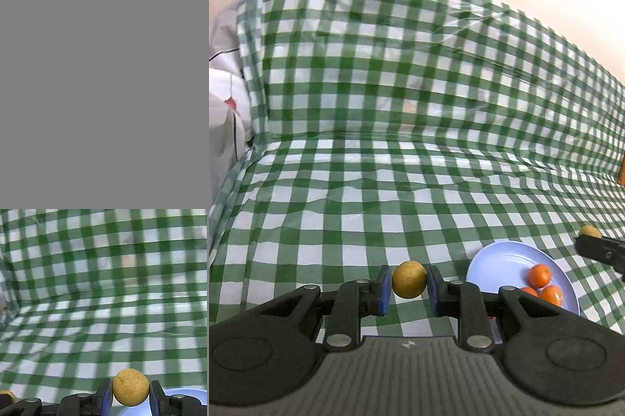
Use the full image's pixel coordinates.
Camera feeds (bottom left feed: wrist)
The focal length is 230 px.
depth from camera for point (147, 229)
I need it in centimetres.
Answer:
Looks like 53.5 centimetres.
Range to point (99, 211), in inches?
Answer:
Roughly 21.1 inches from the viewpoint.
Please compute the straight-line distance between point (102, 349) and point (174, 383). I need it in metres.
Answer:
About 0.157 metres apart.
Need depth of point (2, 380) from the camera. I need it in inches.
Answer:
I'd estimate 16.6 inches.
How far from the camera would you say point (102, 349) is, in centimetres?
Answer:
Roughly 44.8 centimetres.
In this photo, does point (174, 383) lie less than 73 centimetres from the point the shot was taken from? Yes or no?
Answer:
Yes
